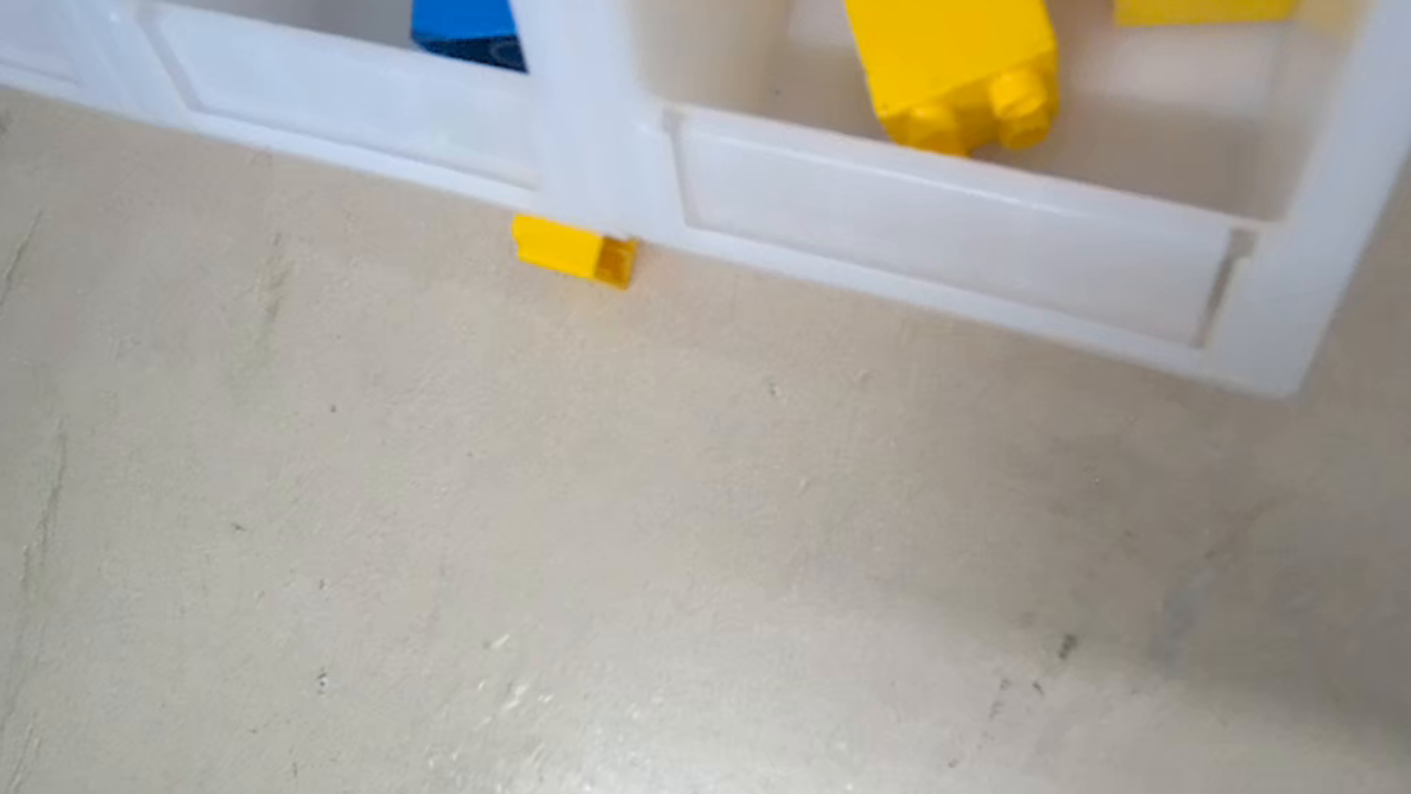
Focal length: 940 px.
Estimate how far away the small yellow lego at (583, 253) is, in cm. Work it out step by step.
True size: about 2.5 cm
Opposite edges: (515, 236), (633, 267)
Apparent size = sqrt((633 - 515)^2 + (267 - 236)^2) = 122 px
Distance from the camera = focal length * true size / apparent size = 940 * 2.5 / 122 = 19.3 cm
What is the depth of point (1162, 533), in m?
0.18
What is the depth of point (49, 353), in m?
0.25
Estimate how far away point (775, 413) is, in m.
0.20
